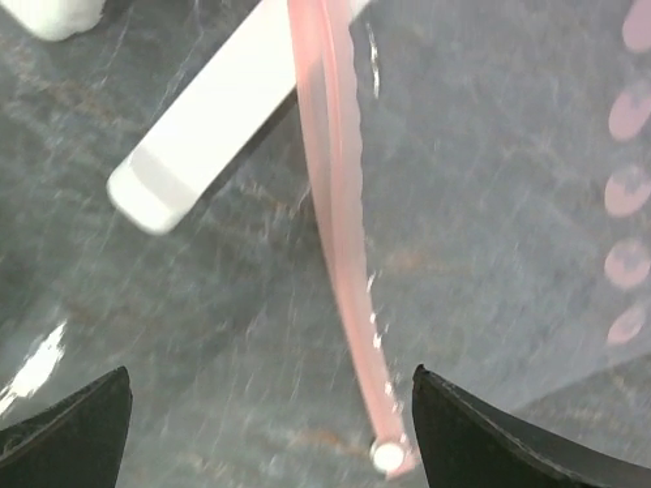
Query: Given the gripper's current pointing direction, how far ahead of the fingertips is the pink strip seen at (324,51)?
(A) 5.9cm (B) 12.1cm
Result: (B) 12.1cm
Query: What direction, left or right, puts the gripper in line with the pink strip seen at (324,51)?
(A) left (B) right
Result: (B) right
